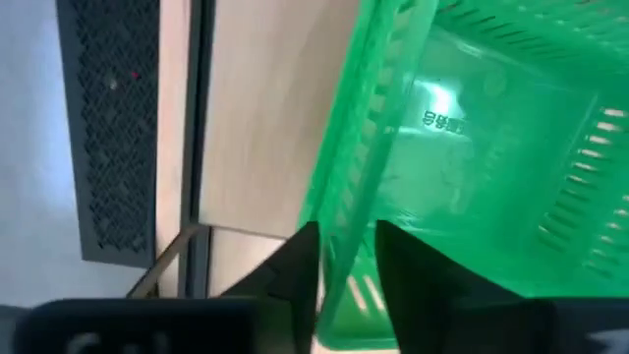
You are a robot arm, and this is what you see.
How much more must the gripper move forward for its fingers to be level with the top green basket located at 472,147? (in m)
0.067 m.

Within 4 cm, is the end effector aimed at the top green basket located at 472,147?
No.

